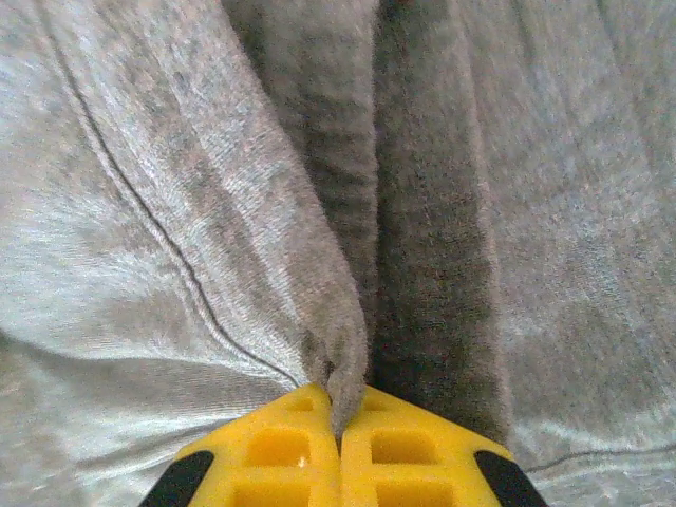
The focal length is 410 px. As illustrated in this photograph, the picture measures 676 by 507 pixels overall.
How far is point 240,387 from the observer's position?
0.14m

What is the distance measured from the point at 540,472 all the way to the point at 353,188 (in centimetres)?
13.5

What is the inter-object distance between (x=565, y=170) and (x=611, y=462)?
0.368ft

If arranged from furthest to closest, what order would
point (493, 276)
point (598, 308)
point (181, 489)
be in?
point (598, 308) > point (493, 276) > point (181, 489)

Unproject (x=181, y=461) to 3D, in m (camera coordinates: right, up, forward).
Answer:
(-0.024, -0.031, 0.061)

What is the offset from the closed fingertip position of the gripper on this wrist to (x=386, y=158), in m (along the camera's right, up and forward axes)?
(0.012, 0.061, 0.025)

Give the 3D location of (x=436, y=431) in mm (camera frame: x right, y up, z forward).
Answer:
(16, -31, 70)

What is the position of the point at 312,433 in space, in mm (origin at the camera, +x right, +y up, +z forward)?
(-5, -31, 69)

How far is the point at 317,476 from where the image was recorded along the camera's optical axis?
57 mm

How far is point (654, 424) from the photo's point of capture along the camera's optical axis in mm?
144

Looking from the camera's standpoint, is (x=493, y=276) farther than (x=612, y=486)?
No

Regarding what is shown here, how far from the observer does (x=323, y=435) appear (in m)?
0.07

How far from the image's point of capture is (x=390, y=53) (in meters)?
0.11

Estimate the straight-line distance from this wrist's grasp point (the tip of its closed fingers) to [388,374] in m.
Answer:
0.03

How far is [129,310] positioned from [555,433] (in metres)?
0.16

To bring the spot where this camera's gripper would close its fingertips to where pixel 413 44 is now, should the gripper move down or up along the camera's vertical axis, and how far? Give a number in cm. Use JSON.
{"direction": "up", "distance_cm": 9.0}

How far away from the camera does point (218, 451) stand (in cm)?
6.4

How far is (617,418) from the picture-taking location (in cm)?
14.6

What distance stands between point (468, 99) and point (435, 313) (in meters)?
0.06

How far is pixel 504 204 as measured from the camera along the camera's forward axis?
125 mm

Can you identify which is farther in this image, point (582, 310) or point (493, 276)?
point (582, 310)

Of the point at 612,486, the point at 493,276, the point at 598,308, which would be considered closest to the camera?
the point at 493,276

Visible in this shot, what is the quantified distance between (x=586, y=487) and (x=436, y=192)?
0.445 ft

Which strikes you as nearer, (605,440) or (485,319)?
(485,319)

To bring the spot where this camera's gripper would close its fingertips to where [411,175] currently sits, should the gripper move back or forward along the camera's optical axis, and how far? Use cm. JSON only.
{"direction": "forward", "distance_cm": 2.3}

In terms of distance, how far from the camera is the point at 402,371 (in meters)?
0.12

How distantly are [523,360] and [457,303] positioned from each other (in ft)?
0.15
